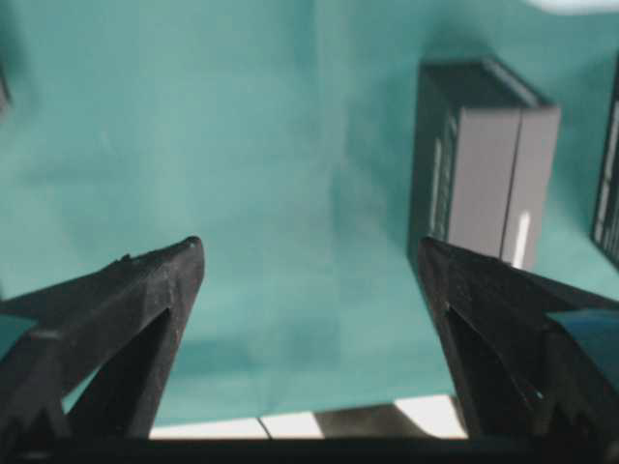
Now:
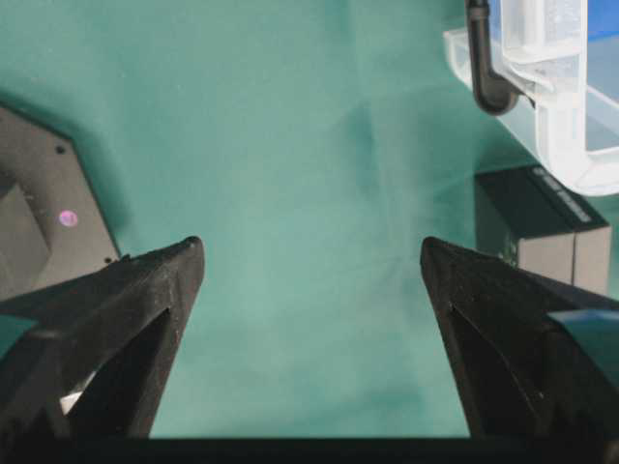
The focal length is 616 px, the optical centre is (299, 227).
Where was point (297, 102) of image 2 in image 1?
out of view
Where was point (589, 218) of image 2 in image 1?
[538, 102]
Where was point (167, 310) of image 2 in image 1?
on the gripper
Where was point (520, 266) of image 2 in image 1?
[459, 147]
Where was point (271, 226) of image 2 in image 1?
[191, 98]
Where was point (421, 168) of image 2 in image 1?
[362, 47]
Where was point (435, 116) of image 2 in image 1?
out of view
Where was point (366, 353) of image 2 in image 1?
[286, 260]
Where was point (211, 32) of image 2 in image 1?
out of view
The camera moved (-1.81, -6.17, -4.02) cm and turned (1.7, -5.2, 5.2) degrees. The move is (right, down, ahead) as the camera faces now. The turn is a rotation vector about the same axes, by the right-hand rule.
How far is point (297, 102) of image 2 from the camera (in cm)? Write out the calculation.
In image 1: out of view, so can't triangulate
Depth ≈ 37.8 cm
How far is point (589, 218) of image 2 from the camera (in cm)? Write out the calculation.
In image 1: (538, 102)
Lens distortion: small
With the camera's turn undone = (538, 102) rotated by (-1.7, 5.2, -5.2) degrees = (591, 92)
Shift in y = 92 - 218 = -126 px
Pixels from centre = 92 - 227 = -135 px
Depth = (focal length · move down - pixels from centre · move ahead) / shift = (616 · (-6.17) - (-135) · (-4.02)) / (-126) = (-3800.72 - 542.7) / (-126) = -4343.42 / (-126) = 34.5 cm
